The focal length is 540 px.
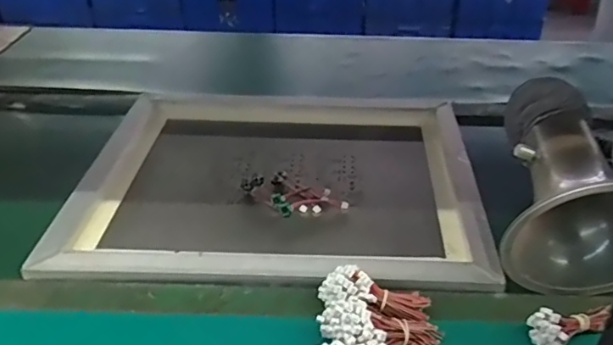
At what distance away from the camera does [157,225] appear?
697 mm

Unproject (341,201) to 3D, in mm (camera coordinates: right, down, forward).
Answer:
(47, 39, 721)

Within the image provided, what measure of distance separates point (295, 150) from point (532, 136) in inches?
13.84

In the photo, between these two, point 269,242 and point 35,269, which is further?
point 269,242

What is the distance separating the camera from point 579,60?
1.137 metres

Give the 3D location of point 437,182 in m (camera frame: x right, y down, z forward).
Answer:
(0.188, 0.015, 0.766)

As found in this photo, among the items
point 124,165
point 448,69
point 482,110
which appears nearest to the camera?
point 124,165

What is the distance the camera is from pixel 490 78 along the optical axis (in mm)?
1065

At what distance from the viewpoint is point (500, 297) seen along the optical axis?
1.882 feet

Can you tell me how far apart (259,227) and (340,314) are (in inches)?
9.13

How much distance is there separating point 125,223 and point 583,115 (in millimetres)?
576

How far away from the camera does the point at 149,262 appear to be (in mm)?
618

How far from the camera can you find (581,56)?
1.149 m

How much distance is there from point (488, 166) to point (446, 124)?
0.382 ft

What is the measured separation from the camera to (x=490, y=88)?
3.377 feet

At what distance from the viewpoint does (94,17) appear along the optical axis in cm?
261.5

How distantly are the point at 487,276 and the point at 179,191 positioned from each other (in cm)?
41.6

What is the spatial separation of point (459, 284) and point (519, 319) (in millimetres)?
73

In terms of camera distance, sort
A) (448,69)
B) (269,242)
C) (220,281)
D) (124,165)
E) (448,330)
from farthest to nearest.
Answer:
(448,69) → (124,165) → (269,242) → (220,281) → (448,330)

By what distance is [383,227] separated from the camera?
2.232 feet

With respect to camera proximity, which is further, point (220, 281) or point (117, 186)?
point (117, 186)

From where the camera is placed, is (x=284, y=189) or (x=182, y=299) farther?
(x=284, y=189)

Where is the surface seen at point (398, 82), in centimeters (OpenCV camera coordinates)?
(18.0, -17.5, 105.9)
